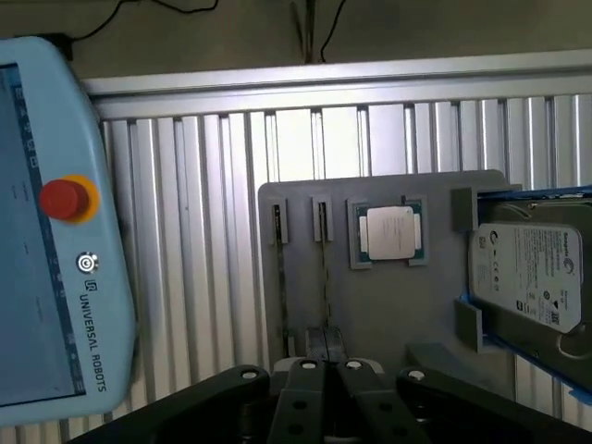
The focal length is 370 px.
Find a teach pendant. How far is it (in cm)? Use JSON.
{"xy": [46, 232], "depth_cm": 28.2}
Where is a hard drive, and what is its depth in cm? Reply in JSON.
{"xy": [532, 278], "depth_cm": 22.1}
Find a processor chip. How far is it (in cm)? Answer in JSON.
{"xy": [388, 232], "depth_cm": 29.3}
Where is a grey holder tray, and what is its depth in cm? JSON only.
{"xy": [388, 315], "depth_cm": 30.8}
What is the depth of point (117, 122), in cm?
31.7
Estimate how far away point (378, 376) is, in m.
0.104
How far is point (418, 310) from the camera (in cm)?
30.8
